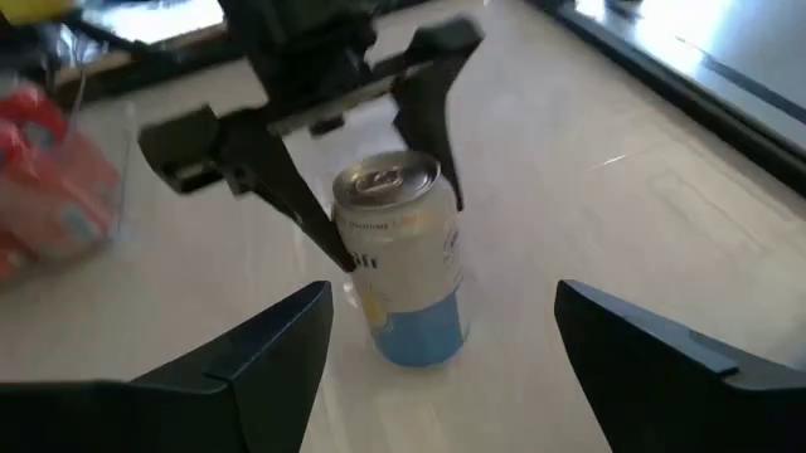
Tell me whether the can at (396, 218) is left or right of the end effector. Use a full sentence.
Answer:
Relative to my fingers, the can at (396, 218) is on my left.
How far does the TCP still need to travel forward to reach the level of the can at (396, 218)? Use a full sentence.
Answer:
In the gripper's forward direction, the gap from the tips to the can at (396, 218) measures 7.5 centimeters.
